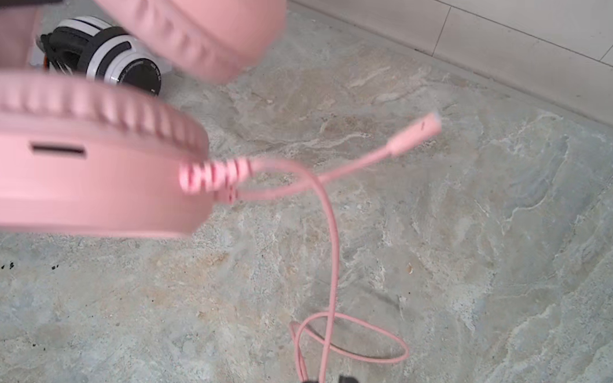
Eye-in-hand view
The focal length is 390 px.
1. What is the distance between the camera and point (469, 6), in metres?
0.531 metres
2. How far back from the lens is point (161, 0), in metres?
0.132 metres
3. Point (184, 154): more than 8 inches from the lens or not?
nope
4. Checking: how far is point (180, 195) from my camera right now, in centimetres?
14.9 centimetres
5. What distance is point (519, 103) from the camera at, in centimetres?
55.9 centimetres
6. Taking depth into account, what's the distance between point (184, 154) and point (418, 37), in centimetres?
55.8 centimetres
